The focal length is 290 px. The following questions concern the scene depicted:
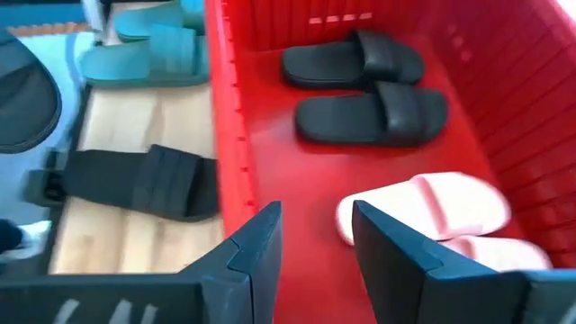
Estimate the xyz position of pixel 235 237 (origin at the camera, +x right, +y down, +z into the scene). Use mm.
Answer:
(-14, 19, 75)

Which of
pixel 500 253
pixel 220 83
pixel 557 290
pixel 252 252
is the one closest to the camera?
pixel 557 290

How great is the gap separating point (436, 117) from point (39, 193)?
613 millimetres

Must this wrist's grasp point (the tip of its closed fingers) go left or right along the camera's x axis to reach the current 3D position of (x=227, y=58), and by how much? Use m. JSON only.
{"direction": "left", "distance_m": 0.080}

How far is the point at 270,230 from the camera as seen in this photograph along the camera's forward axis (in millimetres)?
79

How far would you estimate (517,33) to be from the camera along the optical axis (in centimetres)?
41.0

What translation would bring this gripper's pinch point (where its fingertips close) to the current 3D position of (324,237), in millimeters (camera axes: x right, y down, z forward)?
(38, 91, 324)

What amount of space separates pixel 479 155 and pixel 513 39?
0.185m

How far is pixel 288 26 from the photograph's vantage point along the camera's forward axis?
529 mm

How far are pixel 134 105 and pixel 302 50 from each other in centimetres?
32.1

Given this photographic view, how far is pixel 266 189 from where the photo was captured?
462 mm

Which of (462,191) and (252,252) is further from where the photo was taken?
(462,191)

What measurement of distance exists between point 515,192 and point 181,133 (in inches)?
21.55

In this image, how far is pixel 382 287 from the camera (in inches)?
3.12

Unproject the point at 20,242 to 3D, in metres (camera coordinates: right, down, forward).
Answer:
(-0.386, 0.112, 0.410)

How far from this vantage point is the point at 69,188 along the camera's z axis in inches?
17.03

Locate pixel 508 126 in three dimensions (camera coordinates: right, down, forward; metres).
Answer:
(0.334, -0.057, 0.445)

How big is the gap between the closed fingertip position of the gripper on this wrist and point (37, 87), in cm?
27.9

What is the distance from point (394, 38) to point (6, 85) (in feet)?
2.004

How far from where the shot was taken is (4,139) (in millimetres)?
235

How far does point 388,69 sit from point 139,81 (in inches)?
17.13

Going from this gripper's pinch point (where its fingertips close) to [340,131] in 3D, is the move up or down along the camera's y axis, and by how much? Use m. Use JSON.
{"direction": "up", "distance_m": 0.070}

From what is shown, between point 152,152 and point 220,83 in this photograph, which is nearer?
point 220,83

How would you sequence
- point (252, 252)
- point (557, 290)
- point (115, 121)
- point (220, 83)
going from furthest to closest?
1. point (115, 121)
2. point (220, 83)
3. point (252, 252)
4. point (557, 290)

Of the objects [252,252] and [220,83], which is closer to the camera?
[252,252]

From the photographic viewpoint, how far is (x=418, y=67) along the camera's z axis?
1.762 feet

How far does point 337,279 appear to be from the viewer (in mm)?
408
